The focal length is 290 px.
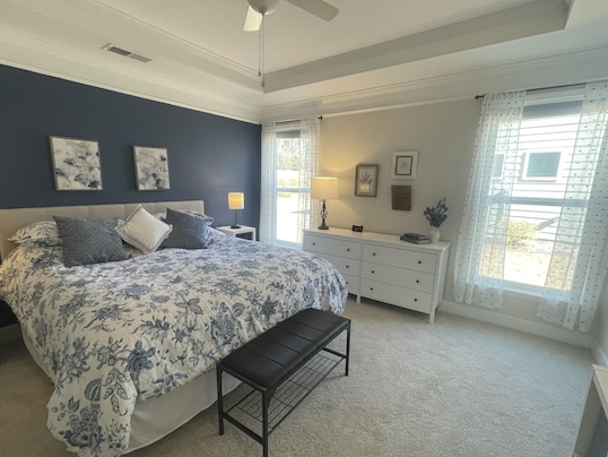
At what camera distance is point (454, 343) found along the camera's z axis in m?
2.74

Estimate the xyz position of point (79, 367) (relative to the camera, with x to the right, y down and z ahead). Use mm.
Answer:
(-1057, 652, 1309)

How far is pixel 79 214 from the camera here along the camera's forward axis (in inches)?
111

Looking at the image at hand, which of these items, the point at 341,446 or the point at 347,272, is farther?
the point at 347,272

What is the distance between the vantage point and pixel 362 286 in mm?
3522

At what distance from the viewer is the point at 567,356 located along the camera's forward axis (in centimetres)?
258

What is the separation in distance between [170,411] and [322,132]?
361cm

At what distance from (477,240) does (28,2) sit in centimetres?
421

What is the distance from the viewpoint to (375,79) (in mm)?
3246

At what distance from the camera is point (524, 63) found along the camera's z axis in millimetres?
2787

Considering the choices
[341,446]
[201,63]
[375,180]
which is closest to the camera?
[341,446]

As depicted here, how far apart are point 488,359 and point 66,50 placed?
4.60 meters

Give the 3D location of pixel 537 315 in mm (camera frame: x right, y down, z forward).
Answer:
(2266, 848, 2900)

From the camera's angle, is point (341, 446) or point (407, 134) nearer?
point (341, 446)

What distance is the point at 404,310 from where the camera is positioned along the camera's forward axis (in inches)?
135

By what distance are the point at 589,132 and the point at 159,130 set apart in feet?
13.9

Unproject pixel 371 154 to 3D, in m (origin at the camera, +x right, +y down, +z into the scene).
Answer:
(0.84, -0.93, 3.79)

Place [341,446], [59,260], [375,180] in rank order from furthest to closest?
[375,180], [59,260], [341,446]

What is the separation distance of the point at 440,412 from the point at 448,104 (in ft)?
9.55

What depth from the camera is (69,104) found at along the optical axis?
274cm

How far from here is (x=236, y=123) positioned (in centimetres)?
434

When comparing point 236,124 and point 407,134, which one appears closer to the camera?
point 407,134

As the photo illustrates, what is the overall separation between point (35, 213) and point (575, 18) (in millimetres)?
4445
